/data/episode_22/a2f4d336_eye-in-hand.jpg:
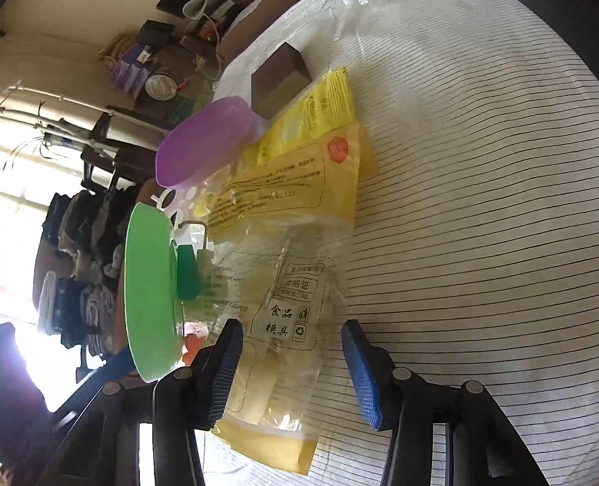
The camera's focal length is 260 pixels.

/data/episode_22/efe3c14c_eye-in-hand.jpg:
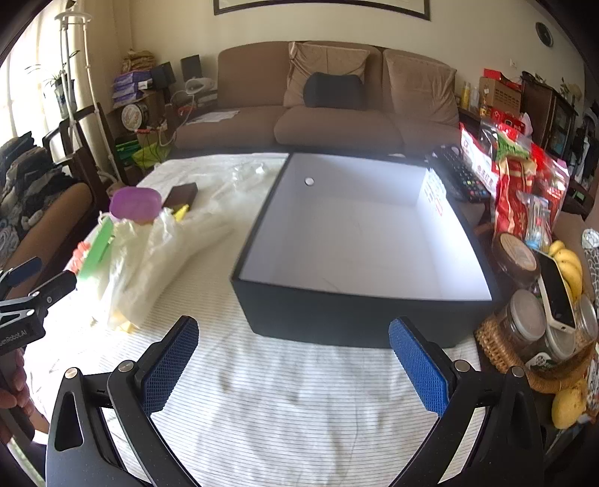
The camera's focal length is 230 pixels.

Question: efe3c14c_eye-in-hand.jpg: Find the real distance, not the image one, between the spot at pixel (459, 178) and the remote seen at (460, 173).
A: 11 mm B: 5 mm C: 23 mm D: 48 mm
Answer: C

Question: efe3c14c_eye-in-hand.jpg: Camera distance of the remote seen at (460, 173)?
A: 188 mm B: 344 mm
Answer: B

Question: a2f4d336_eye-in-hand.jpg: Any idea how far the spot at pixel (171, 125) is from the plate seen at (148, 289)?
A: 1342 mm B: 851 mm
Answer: A

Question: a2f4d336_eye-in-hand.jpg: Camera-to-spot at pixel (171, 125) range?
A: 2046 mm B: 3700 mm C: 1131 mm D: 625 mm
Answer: C

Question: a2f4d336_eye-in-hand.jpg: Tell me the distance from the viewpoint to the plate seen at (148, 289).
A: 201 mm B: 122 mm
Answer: B

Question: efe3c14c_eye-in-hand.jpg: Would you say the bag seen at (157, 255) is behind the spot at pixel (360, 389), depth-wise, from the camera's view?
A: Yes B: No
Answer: A

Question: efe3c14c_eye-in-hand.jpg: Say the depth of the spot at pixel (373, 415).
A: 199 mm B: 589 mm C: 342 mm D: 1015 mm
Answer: A

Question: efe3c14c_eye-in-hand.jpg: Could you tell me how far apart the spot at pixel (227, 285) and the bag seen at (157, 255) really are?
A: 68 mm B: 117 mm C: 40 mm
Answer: B

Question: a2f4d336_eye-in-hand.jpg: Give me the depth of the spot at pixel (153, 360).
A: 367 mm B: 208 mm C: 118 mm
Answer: C

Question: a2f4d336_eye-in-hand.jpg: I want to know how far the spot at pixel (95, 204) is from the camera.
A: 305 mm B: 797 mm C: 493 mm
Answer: B

